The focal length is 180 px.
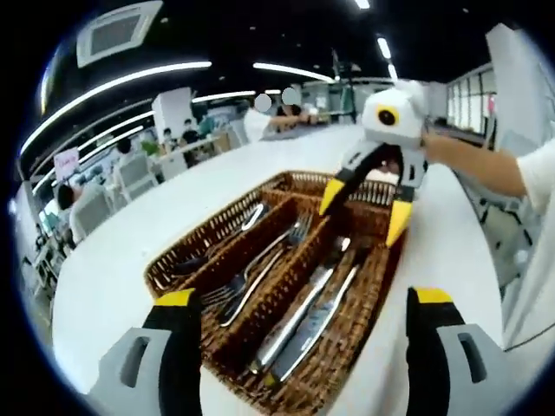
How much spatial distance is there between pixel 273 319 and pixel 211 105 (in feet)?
14.514

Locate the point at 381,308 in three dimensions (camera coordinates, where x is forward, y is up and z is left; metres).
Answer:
(0.163, -0.103, -0.095)

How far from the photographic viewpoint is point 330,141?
2.952 ft

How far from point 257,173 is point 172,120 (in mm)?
3452

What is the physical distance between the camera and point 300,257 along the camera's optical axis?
0.618 feet

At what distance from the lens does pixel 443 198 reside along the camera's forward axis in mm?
318

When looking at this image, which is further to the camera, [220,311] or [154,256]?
[154,256]

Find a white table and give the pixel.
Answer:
(104, 277)

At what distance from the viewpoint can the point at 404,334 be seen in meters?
0.128

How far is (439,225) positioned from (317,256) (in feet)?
0.764

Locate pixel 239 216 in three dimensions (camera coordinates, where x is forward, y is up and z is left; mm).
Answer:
(318, -6, 97)

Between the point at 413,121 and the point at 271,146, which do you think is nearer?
the point at 413,121

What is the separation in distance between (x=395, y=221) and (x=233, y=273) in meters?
0.197

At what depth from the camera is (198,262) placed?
23.2 cm

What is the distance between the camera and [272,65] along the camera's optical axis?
3199mm

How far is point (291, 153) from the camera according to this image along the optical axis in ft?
2.478

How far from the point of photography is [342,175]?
0.685ft

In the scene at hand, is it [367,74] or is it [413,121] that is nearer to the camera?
[413,121]
